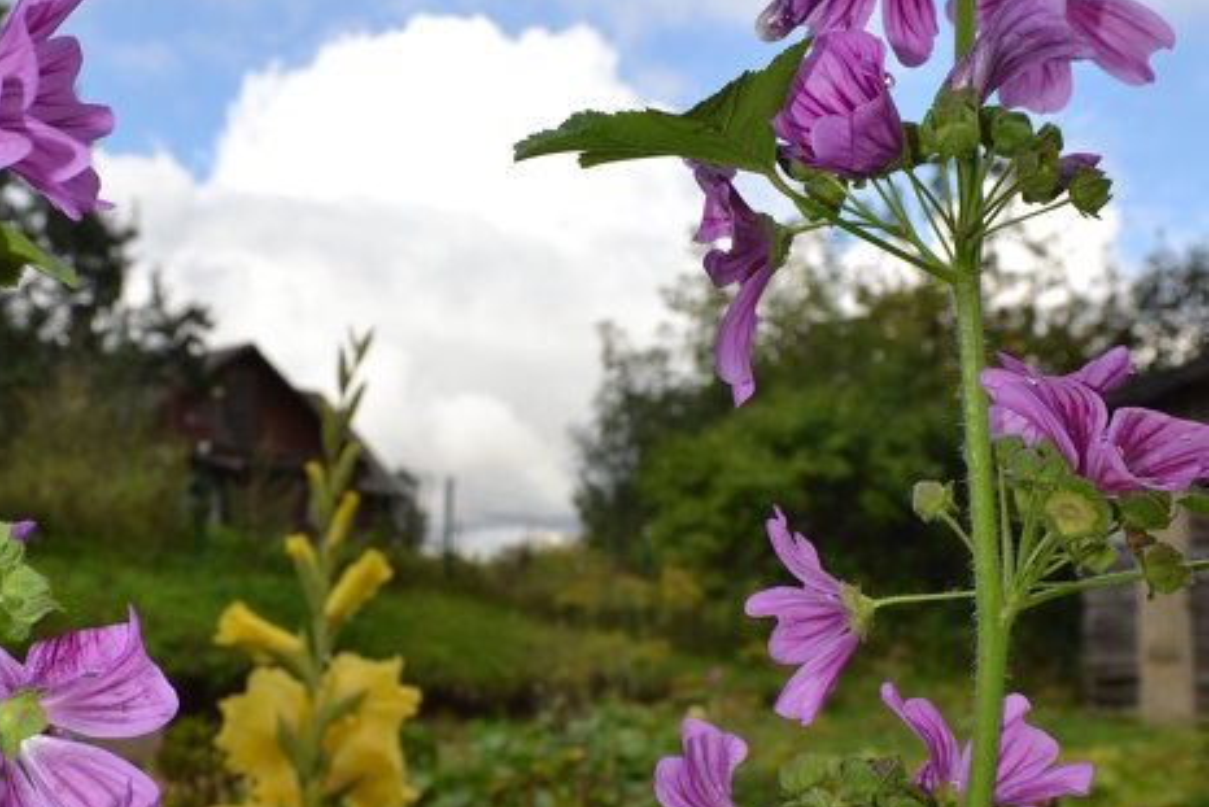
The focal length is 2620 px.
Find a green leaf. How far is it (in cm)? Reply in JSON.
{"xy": [683, 131], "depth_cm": 53.9}
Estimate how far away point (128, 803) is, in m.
0.472
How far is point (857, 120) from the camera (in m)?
0.556
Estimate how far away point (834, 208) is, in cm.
57.0
